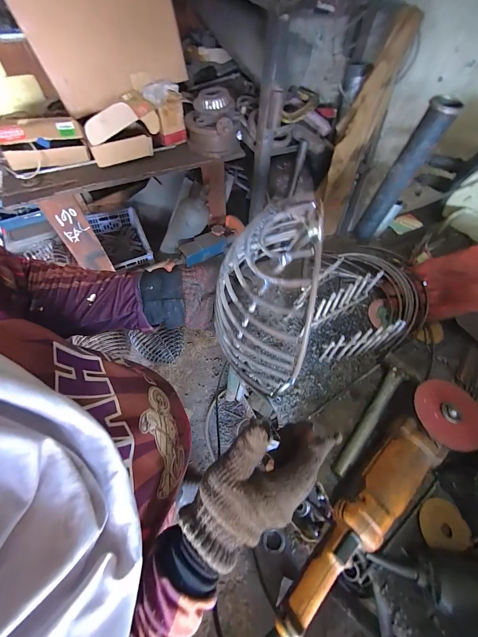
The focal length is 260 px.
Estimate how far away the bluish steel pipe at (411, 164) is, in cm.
54.7
